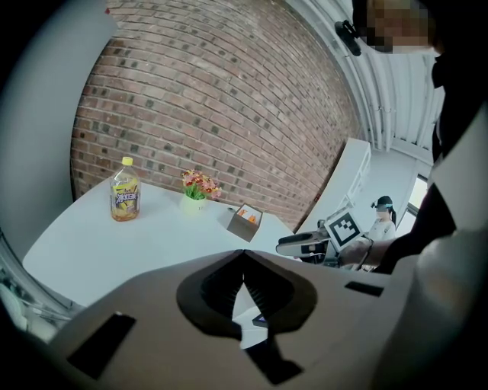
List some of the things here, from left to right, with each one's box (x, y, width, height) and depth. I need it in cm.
- potted flower plant: [180, 170, 41, 45]; 46.6 cm
- small cardboard box: [227, 203, 35, 39]; 50.1 cm

